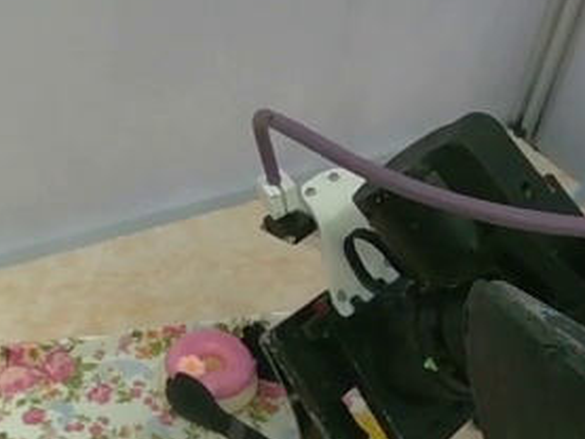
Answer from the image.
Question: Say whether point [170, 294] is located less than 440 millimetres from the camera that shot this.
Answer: No

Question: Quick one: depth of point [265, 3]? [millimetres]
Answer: About 776 millimetres.

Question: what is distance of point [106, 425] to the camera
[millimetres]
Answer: Depth: 627 millimetres.

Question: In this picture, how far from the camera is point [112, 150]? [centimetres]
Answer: I'd estimate 77.4 centimetres.

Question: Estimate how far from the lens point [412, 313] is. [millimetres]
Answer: 454 millimetres or so.

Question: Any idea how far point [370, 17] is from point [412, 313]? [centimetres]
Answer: It comes to 46.7 centimetres.

